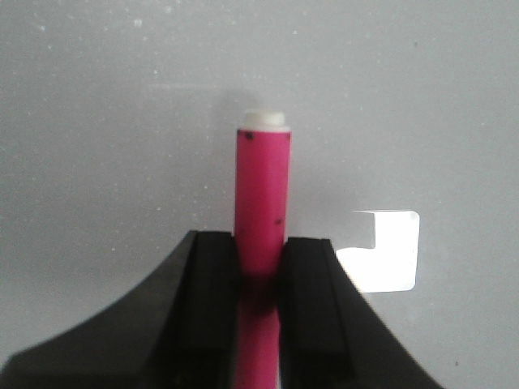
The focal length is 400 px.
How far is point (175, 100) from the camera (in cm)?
11.8
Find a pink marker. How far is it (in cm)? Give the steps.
Pixel: (261, 195)
Endpoints: (237, 250), (280, 251)
Apparent size = sqrt((280 - 237)^2 + (251 - 250)^2) = 43 px
Real size ≈ 1.1 cm
Depth = focal length * real size / apparent size = 400 * 1.1 / 43 = 10.2 cm
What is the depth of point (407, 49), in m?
0.122
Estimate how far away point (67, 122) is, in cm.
11.6
